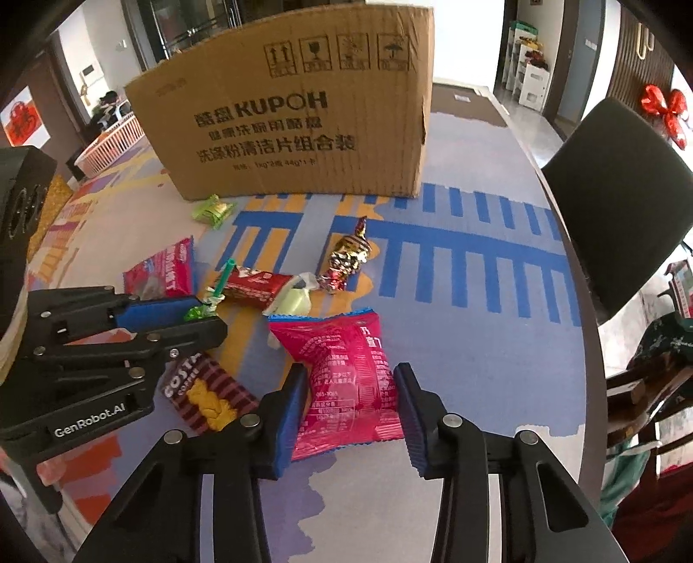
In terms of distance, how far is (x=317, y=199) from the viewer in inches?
8.19

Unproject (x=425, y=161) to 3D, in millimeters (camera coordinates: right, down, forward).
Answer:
(73, -132, 227)

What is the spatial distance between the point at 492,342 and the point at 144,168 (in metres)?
0.522

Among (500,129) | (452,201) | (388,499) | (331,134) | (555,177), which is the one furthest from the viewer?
(555,177)

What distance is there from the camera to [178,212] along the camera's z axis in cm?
22.5

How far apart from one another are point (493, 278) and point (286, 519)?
0.631 feet

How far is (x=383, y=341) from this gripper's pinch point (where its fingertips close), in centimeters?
2.8

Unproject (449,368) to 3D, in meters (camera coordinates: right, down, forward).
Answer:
(0.054, 0.039, 0.136)

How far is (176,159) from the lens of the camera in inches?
6.89

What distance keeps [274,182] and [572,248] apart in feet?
0.854

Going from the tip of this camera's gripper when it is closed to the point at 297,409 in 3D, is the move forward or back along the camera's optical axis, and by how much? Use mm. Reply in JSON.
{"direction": "back", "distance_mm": 39}

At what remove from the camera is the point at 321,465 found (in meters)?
0.117

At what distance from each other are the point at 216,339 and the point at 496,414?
161mm

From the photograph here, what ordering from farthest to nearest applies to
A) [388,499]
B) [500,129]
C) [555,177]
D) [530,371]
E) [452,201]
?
[555,177] → [500,129] → [452,201] → [530,371] → [388,499]

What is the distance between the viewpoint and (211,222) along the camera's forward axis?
20.2cm

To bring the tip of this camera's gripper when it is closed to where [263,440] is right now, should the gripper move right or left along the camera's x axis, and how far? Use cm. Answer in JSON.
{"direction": "left", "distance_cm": 2.7}

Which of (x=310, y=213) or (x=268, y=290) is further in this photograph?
(x=310, y=213)

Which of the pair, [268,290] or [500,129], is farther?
[500,129]

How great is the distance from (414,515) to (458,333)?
10.6 centimetres

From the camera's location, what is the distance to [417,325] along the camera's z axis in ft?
0.493

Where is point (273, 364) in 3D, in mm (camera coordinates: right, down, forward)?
(-44, 38, 145)

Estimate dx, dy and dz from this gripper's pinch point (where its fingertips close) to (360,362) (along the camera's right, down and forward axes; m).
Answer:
(0.003, -0.010, -0.023)

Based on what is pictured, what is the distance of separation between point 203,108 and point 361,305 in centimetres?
18.0

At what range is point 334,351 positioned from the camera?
106 mm

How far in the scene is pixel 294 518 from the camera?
0.336 feet

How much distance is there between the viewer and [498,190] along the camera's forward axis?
20.3cm

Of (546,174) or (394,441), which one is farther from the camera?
(546,174)
